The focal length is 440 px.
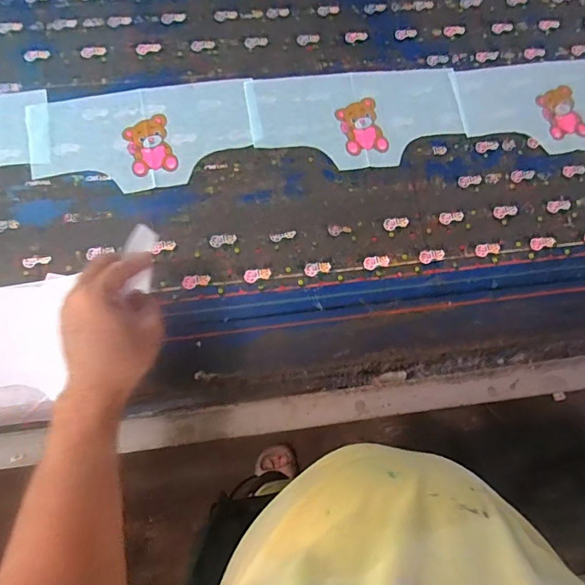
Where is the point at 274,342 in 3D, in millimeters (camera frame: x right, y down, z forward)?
(-22, 63, 553)

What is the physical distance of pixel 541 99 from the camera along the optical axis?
0.663 meters

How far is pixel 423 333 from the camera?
0.556 meters

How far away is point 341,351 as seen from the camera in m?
0.551

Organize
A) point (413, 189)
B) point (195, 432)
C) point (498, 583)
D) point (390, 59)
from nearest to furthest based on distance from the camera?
point (498, 583) → point (195, 432) → point (413, 189) → point (390, 59)

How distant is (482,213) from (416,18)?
1.105ft

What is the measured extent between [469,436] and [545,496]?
31.2cm

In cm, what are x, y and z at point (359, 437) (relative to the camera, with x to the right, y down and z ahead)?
(21.0, 45.8, 137.8)

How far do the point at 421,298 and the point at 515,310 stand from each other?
0.132m

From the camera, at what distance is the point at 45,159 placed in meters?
0.596

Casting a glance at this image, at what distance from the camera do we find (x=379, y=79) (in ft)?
2.161

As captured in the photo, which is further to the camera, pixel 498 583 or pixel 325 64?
pixel 325 64

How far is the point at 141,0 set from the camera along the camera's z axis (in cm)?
68.2

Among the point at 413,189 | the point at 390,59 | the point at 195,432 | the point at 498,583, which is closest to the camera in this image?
the point at 498,583

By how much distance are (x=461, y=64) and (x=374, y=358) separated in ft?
1.544

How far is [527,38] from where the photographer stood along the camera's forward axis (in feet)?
2.291

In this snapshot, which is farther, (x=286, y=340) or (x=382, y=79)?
(x=382, y=79)

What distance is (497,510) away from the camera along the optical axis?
35.7 centimetres

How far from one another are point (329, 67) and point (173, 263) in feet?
1.216

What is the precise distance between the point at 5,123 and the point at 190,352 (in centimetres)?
40.5

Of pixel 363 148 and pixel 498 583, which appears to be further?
pixel 363 148

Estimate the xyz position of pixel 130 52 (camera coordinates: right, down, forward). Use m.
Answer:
(-0.232, -0.342, 0.652)

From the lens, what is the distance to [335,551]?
31.4cm
